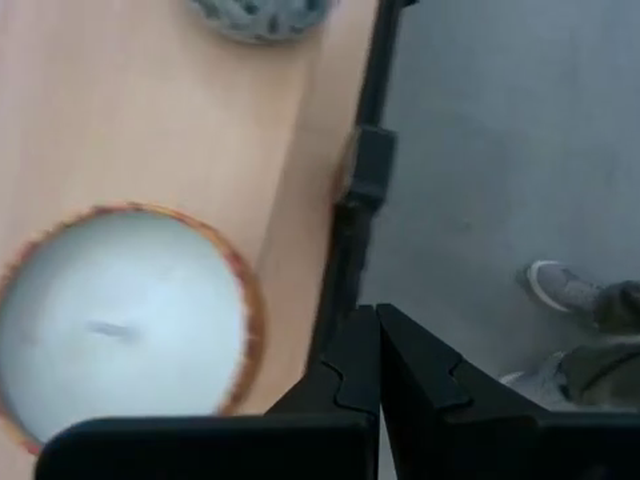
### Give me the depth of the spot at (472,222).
119.3 centimetres

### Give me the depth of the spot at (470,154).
123.1 centimetres

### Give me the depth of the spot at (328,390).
6.4 centimetres

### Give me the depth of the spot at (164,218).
13.5 centimetres

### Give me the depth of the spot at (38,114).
14.0 centimetres

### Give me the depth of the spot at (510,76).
129.4 centimetres

